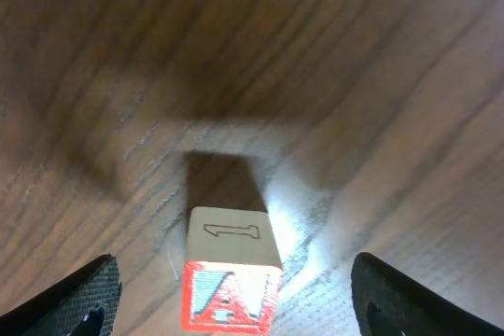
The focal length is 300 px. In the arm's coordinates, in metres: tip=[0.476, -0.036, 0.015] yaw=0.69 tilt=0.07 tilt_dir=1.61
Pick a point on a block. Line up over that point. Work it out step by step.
Block: pixel (232, 267)
Going straight down, the gripper lands at: (230, 277)
Offset right in the picture ≈ 0.000 m
Offset up in the picture ≈ 0.008 m
Picture right, in the arm's axes = (cos(yaw), sin(yaw)) = (cos(0.69), sin(0.69)) = (0.771, 0.637)
Picture up, in the arm's axes = (-sin(yaw), cos(yaw)) = (-0.637, 0.771)
Move = offset right × picture right + offset up × picture up = 0.000 × (0.771, 0.637) + 0.008 × (-0.637, 0.771) = (-0.005, 0.006) m
Target = tip + move = (0.476, -0.036) + (-0.005, 0.006) = (0.471, -0.030) m
Distance to move = √((-0.005)² + 0.006²) = 0.008 m
Lined up already (within 0.02 m)? 0.008 < 0.02, so yes
